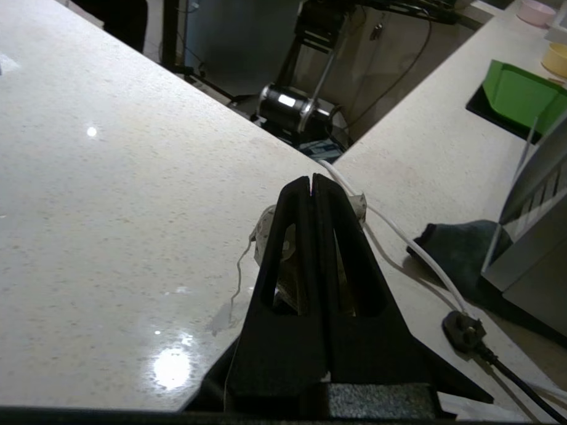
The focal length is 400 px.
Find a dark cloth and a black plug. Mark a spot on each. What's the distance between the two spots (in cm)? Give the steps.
Dark cloth: at (112, 1), depth ≈ 134.6 cm
Black plug: at (465, 331), depth ≈ 39.3 cm
Gap across the image ≈ 110.9 cm
Depth gap = 134.6 - 39.3 = 95.3 cm
Total distance = sqrt(gap across the image^2 + depth gap^2) = sqrt(110.9^2 + 95.3^2) = 146.2 cm
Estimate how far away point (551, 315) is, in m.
0.400
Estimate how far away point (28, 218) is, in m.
0.395
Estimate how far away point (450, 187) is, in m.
0.591
